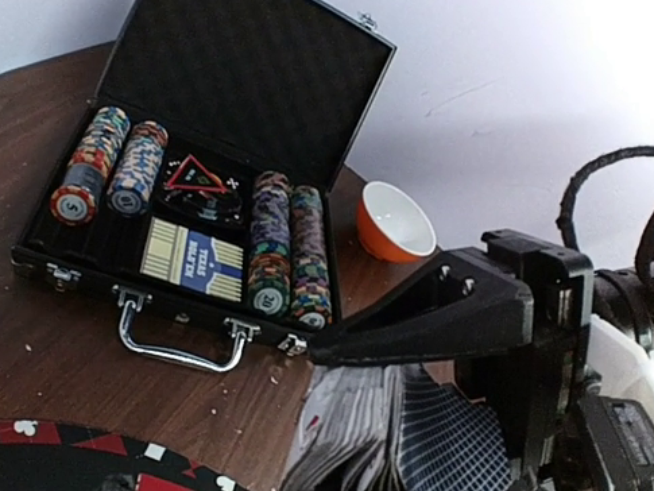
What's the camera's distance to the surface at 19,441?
approximately 22.9cm
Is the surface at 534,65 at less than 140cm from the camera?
yep
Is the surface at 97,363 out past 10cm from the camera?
yep
